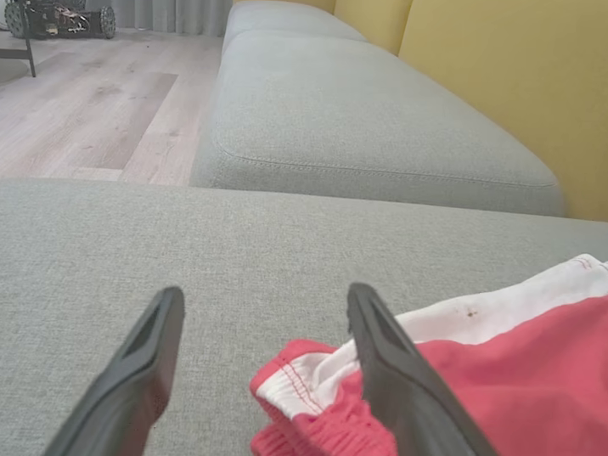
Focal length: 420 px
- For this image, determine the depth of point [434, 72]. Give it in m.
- 1.239 metres
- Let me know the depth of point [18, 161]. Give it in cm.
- 115.6 centimetres
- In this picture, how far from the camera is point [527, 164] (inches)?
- 26.8 inches
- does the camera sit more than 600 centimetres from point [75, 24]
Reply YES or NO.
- NO
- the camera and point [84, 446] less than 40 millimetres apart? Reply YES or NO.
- NO
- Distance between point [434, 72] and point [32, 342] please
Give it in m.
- 1.255 metres
